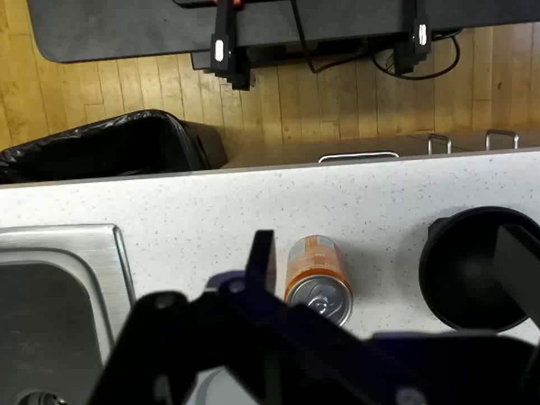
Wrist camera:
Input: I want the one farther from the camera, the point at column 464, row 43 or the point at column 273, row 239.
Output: The point at column 464, row 43.
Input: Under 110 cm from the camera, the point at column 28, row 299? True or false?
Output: True.
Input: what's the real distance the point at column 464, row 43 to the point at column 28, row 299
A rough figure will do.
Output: 121 cm.
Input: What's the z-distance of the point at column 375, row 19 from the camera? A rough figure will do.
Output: 44 cm.
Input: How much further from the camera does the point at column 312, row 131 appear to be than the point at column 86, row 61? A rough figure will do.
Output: 78 cm.
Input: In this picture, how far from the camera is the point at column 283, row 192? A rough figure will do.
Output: 42 cm.
